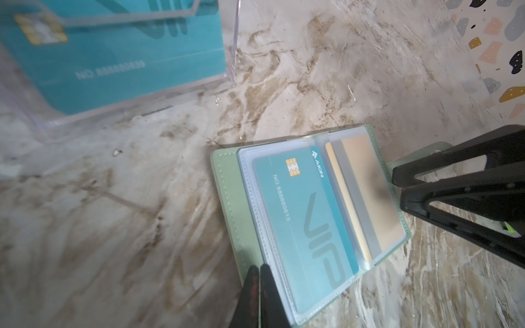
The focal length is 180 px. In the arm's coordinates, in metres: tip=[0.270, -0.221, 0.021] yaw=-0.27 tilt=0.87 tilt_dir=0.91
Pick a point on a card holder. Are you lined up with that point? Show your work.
Card holder: at (227, 181)
Spot straight below the gripper: (248, 275)
Offset right in the image ≈ -0.017 m
Offset up in the image ≈ 0.046 m
Image right, in the arm's axes = (cos(yaw), sin(yaw)) = (cos(-0.27), sin(-0.27)) = (0.964, -0.267)
Image up, in the arm's axes = (-sin(yaw), cos(yaw)) = (0.267, 0.964)
Move = offset right · image right + offset up · image up = -0.017 · (0.964, -0.267) + 0.046 · (0.267, 0.964) = (-0.004, 0.049) m
Goal = tip + move = (0.270, -0.221) + (-0.004, 0.049) = (0.266, -0.172) m
Distance to move = √((-0.004)² + 0.049²) = 0.049 m
Lined up (within 0.02 m)? 0.049 ≥ 0.02, so no
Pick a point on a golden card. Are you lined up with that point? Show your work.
Golden card: at (366, 187)
Spot straight below the gripper: (248, 275)
Offset right in the image ≈ 0.094 m
Offset up in the image ≈ 0.054 m
Image right, in the arm's axes = (cos(yaw), sin(yaw)) = (cos(-0.27), sin(-0.27)) = (0.964, -0.267)
Image up, in the arm's axes = (-sin(yaw), cos(yaw)) = (0.267, 0.964)
Move = offset right · image right + offset up · image up = 0.094 · (0.964, -0.267) + 0.054 · (0.267, 0.964) = (0.105, 0.027) m
Goal = tip + move = (0.270, -0.221) + (0.105, 0.027) = (0.375, -0.194) m
Distance to move = √(0.105² + 0.027²) = 0.108 m
Lined up (within 0.02 m)? 0.108 ≥ 0.02, so no
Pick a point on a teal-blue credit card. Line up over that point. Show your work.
Teal-blue credit card: at (301, 216)
Spot straight below the gripper: (248, 275)
Offset right in the image ≈ 0.030 m
Offset up in the image ≈ 0.030 m
Image right, in the arm's axes = (cos(yaw), sin(yaw)) = (cos(-0.27), sin(-0.27)) = (0.964, -0.267)
Image up, in the arm's axes = (-sin(yaw), cos(yaw)) = (0.267, 0.964)
Move = offset right · image right + offset up · image up = 0.030 · (0.964, -0.267) + 0.030 · (0.267, 0.964) = (0.037, 0.021) m
Goal = tip + move = (0.270, -0.221) + (0.037, 0.021) = (0.307, -0.200) m
Distance to move = √(0.037² + 0.021²) = 0.043 m
Lined up already (within 0.02 m)? 0.043 ≥ 0.02, so no
